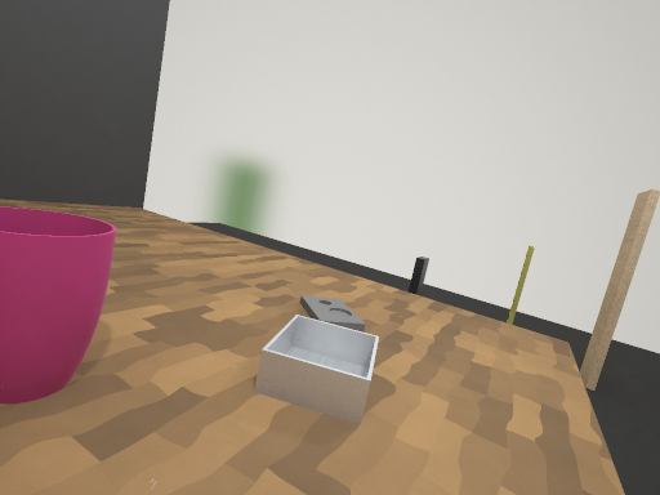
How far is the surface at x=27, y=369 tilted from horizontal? Around 75 degrees.
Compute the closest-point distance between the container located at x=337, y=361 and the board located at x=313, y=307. Around 6.0 centimeters.
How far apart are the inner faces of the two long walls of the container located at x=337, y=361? Around 6.8 centimeters.
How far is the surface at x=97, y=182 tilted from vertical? Around 0 degrees.
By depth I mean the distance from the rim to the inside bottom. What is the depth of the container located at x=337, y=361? Around 2.8 centimeters.
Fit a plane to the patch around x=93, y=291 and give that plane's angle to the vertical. Around 4 degrees.
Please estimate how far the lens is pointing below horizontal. Around 8 degrees.
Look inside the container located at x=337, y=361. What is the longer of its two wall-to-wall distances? Around 7.7 centimeters.
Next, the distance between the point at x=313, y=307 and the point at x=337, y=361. Around 11.3 centimeters.
